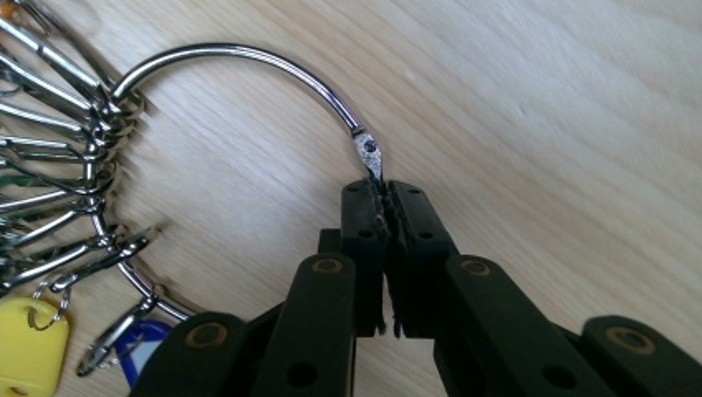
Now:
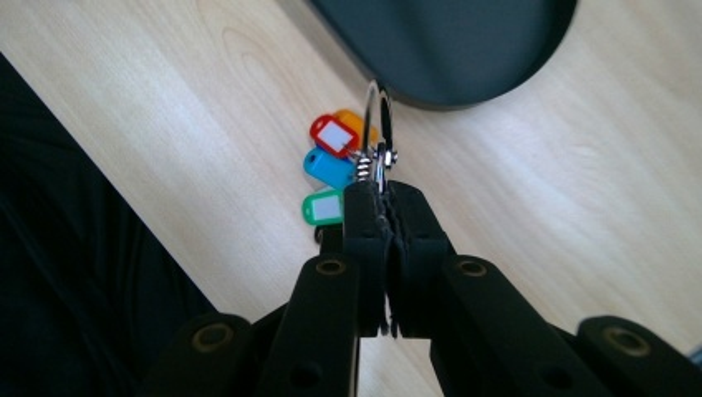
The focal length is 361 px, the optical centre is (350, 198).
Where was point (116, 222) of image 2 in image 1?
out of view
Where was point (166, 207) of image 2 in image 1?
out of view
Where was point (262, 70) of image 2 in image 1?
out of view
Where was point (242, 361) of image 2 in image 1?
on the gripper
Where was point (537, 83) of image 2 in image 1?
out of view
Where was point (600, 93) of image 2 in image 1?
out of view
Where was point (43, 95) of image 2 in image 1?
out of view
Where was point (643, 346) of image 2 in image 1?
on the gripper
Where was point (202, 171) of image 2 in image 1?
out of view
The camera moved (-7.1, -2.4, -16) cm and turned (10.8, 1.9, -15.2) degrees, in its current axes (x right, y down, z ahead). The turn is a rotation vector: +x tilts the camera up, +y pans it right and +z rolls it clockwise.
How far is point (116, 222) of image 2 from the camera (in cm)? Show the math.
In image 1: out of view, so can't triangulate
Estimated depth ≈ 27.8 cm
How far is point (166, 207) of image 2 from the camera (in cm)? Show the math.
In image 1: out of view, so can't triangulate
Estimated depth ≈ 27.1 cm
